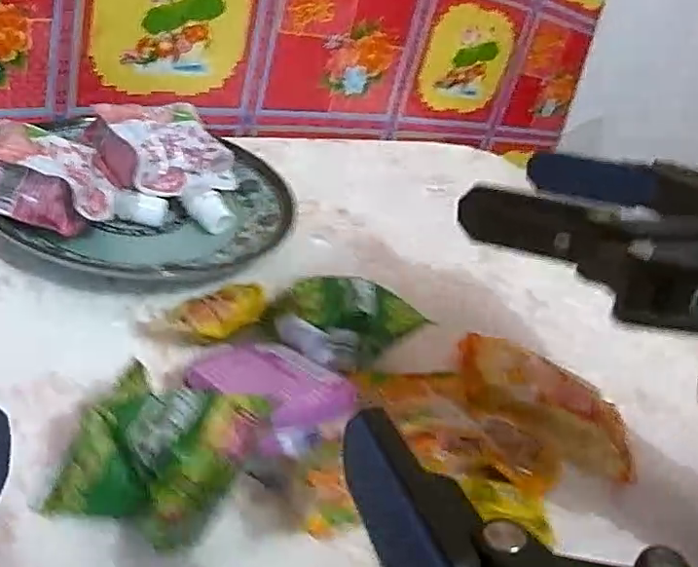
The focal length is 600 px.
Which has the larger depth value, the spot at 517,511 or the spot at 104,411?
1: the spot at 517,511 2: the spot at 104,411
1
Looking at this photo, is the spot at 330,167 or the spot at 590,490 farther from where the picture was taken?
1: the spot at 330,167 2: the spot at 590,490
1
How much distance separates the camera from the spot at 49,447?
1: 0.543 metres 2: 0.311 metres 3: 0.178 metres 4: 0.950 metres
3
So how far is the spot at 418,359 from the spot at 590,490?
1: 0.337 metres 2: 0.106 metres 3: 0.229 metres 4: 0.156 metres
2
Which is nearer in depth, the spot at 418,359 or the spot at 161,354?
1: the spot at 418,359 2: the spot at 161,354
2
